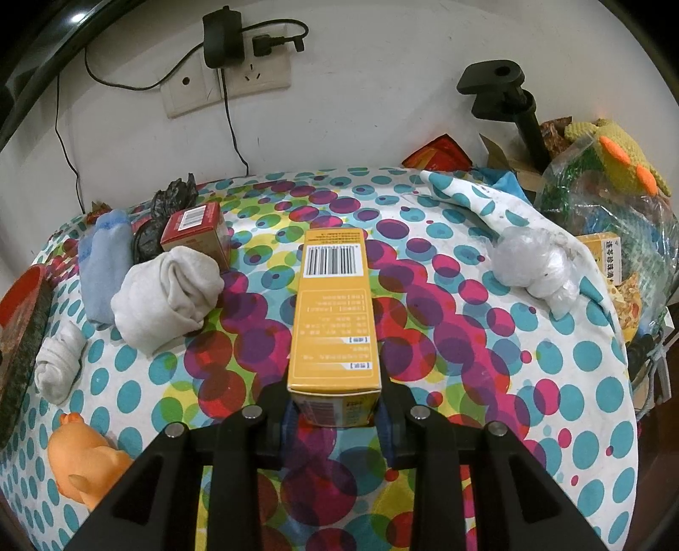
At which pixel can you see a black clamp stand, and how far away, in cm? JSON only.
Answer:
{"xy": [509, 102], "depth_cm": 17.7}

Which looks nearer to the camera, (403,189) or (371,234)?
(371,234)

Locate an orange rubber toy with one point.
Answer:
[85, 462]

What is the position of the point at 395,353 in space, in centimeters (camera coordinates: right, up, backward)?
(3.2, -3.6, -13.5)

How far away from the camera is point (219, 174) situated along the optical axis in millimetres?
313

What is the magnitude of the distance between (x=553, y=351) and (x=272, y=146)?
0.358m

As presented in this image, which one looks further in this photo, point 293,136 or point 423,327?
point 293,136

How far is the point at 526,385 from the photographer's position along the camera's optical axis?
0.110 metres

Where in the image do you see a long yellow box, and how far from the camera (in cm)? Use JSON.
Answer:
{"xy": [333, 314], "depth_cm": 9.4}

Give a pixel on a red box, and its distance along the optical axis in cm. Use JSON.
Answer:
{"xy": [197, 233], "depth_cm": 15.8}

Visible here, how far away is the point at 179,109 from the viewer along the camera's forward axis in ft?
0.746

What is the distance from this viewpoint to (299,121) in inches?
10.48

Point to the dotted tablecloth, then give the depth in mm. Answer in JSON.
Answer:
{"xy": [488, 373], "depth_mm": 120}

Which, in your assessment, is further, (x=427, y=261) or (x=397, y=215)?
(x=397, y=215)

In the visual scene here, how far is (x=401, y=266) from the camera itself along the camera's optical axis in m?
0.180

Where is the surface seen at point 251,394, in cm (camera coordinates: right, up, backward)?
(-4.5, -5.7, -12.3)

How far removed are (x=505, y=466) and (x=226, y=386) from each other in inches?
5.27

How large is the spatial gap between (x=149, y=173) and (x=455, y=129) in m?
0.448

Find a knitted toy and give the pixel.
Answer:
(615, 157)

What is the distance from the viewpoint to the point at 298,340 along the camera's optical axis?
86 mm

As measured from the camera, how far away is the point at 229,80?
8.27 inches

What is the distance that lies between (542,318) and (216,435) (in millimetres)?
199

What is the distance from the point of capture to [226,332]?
0.498 feet
